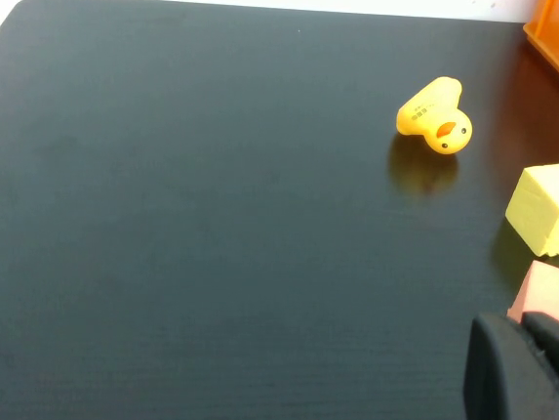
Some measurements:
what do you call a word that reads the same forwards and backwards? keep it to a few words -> a palindrome
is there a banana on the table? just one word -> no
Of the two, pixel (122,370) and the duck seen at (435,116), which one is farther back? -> The duck seen at (435,116)
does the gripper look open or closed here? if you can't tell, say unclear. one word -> unclear
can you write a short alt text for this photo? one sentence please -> a yellow toy duck lies on a dark tabletop near some colorful blocks and a gripper.
